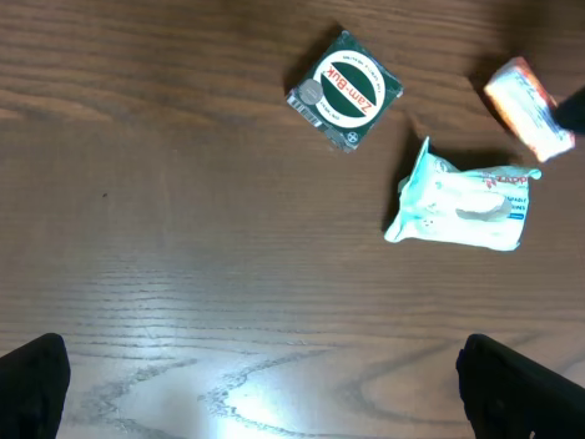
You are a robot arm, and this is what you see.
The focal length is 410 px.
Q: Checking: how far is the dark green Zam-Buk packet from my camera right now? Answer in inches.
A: approximately 11.7 inches
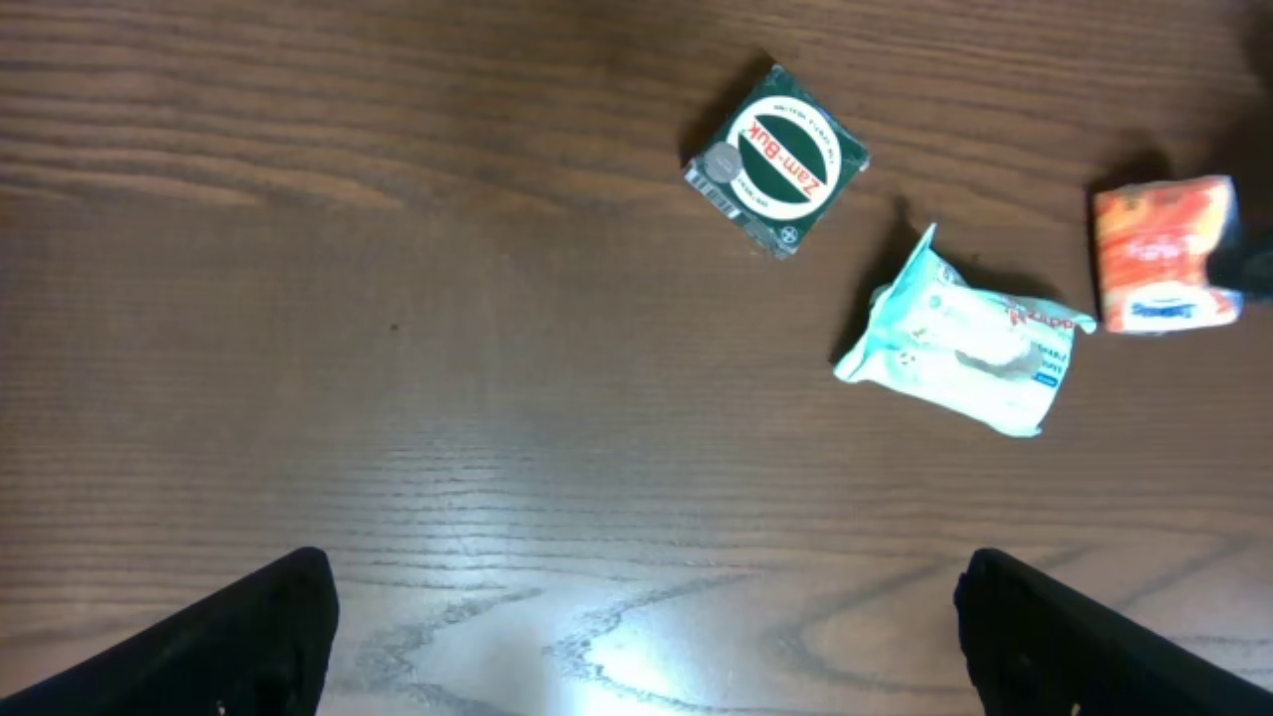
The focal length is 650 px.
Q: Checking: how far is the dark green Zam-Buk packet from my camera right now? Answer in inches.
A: approximately 11.7 inches
